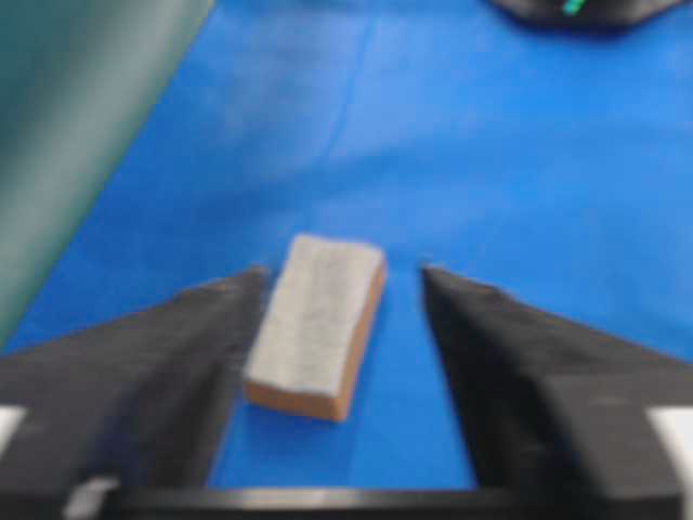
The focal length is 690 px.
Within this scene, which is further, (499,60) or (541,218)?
(499,60)

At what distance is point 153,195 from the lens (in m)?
0.501

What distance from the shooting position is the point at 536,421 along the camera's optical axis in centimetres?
9.1

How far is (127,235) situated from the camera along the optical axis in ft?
1.559

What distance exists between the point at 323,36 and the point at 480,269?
0.309m

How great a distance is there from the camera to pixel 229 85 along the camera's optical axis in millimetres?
592

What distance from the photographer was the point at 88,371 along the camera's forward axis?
9.5cm

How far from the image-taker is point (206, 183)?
0.505 meters

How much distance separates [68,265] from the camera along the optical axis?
1.503ft

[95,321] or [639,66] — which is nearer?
[95,321]

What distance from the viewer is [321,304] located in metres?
0.368

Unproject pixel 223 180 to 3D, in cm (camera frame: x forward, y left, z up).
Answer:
(50.7, 8.1, 5.5)

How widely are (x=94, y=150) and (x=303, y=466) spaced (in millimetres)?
279

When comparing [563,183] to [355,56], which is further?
[355,56]

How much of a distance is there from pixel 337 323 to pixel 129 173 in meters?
0.245

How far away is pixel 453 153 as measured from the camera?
19.75 inches

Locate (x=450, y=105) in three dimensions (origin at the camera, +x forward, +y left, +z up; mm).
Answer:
(540, -91, 117)

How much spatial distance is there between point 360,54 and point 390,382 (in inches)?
13.03

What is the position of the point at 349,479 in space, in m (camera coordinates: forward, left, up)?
(0.347, -0.007, -0.113)

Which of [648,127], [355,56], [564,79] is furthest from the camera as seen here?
[355,56]

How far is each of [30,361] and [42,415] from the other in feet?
0.034

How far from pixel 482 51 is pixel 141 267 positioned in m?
0.339

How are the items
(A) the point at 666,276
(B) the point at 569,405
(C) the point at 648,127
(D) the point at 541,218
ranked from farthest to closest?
(C) the point at 648,127 → (D) the point at 541,218 → (A) the point at 666,276 → (B) the point at 569,405
